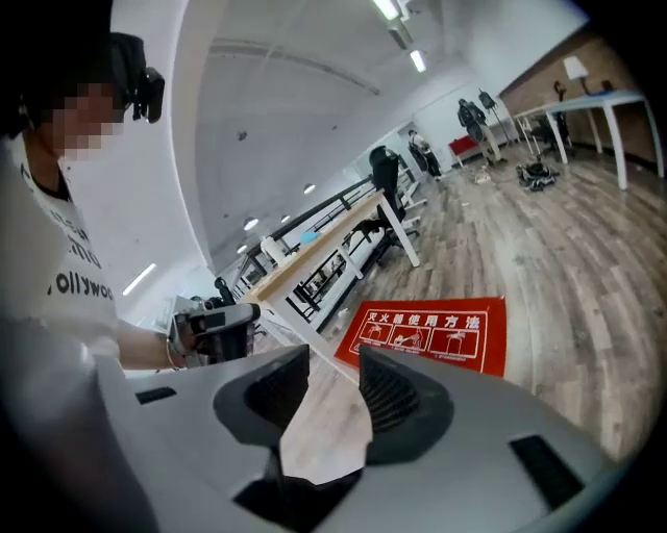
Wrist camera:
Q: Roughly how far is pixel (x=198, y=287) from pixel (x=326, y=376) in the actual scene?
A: approx 5317 mm
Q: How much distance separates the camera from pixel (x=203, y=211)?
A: Roughly 3276 mm.
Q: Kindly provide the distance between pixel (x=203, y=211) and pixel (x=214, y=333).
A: Around 4682 mm, point to point.
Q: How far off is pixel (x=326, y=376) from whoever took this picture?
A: That's 978 mm.
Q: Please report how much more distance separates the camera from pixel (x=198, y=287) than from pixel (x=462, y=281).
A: Around 3264 mm, I think.
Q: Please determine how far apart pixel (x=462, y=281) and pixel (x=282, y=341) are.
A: 1384 mm
